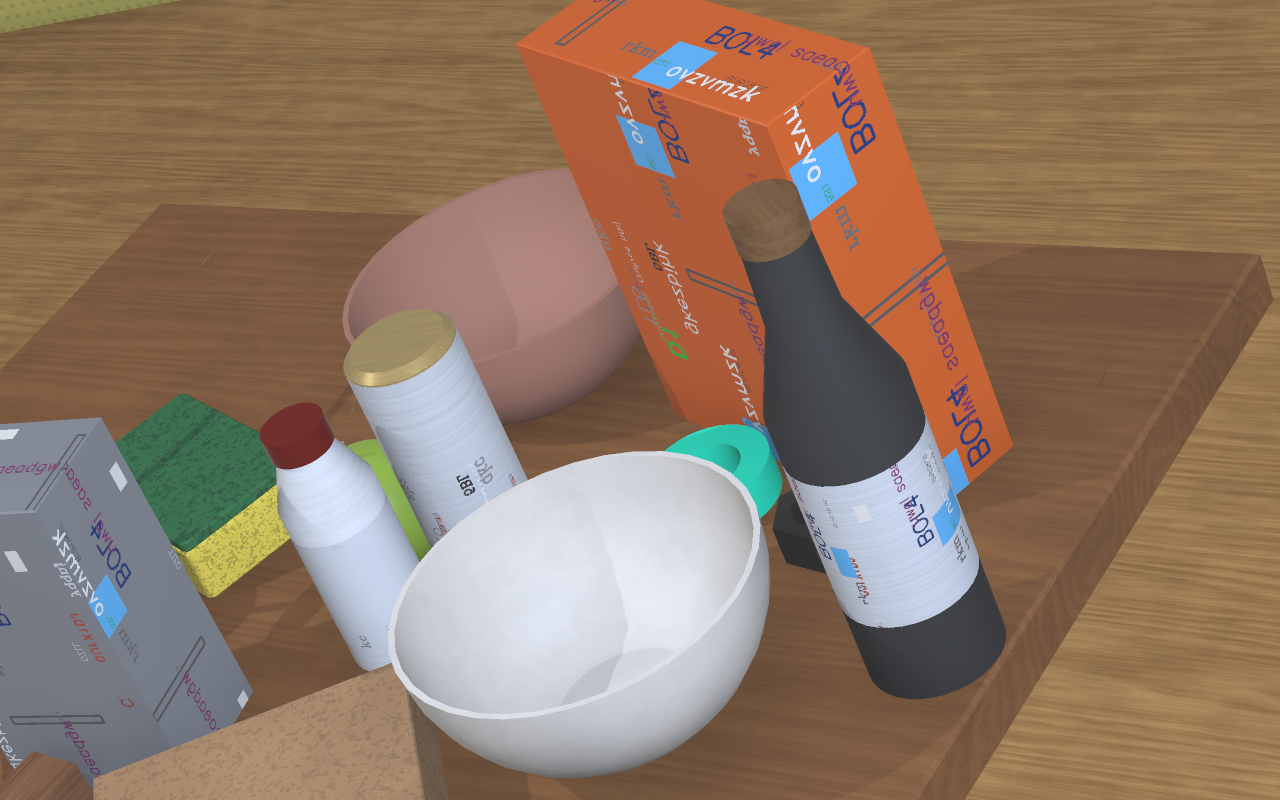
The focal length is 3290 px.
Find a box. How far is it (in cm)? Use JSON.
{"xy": [719, 129], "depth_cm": 135.1}
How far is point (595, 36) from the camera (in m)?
1.429
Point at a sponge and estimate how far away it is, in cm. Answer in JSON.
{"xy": [207, 490], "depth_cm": 158.8}
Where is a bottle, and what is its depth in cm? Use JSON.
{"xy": [863, 463], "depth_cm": 127.4}
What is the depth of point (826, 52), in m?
1.347
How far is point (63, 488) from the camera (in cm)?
139.3
